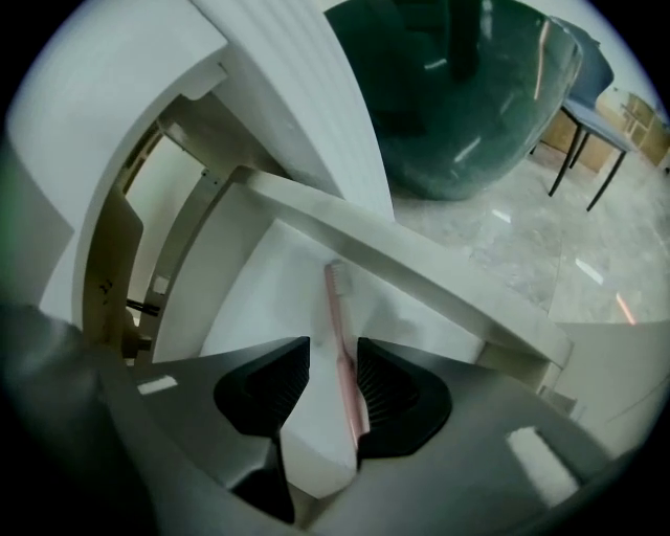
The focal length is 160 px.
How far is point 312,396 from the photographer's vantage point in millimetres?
102

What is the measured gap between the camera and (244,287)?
14.0cm

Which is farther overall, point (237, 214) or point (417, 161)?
point (417, 161)

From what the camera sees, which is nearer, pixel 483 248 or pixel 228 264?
pixel 228 264

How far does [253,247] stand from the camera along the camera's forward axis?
0.146m

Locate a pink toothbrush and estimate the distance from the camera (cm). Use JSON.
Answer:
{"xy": [340, 335], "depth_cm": 10.8}

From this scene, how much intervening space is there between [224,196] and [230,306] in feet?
0.344

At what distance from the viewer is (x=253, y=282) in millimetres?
139

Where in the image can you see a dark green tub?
[471,94]

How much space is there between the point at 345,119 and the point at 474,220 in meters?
0.710

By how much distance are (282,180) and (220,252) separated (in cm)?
8.5

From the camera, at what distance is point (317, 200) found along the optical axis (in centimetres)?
7.7

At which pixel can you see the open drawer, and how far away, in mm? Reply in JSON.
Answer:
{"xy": [262, 304], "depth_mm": 132}

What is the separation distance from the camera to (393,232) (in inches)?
2.55

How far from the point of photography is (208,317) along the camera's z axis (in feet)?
0.435

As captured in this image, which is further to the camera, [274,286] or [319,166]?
[274,286]

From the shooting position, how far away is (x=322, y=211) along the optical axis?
75mm

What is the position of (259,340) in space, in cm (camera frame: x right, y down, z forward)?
(-6.9, 6.9, 12.4)

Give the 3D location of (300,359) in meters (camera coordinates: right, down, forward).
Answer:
(-0.022, 0.058, 0.085)

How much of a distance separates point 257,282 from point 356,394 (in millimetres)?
130
